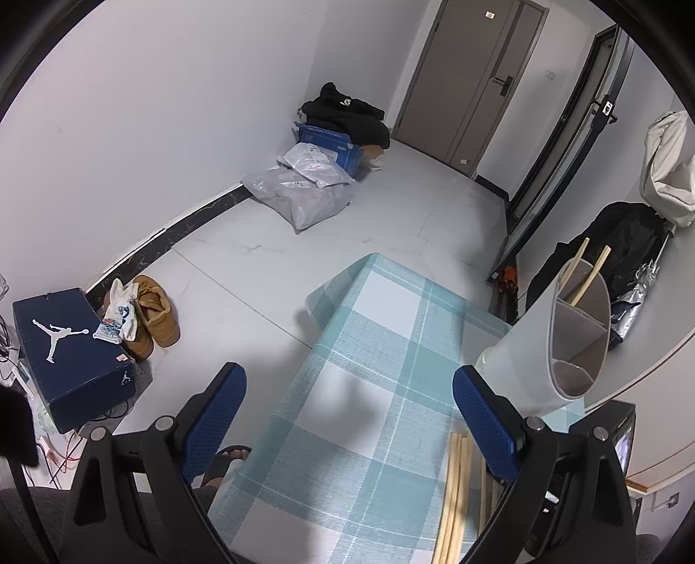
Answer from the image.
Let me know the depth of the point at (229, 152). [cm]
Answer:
82.1 centimetres
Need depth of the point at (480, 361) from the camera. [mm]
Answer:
275 millimetres
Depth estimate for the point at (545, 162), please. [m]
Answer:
1.424 metres
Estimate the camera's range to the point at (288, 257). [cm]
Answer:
90.7 centimetres
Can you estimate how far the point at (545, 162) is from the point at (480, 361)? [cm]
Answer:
208.8 centimetres
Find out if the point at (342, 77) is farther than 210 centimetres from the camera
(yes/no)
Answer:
no
